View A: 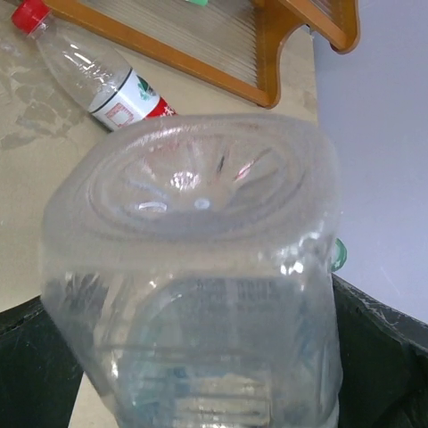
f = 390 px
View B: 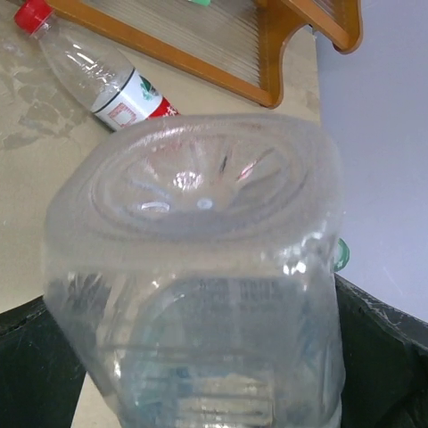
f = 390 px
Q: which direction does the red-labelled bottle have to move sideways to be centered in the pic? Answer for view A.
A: Right.
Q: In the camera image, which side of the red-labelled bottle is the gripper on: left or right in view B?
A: Right.
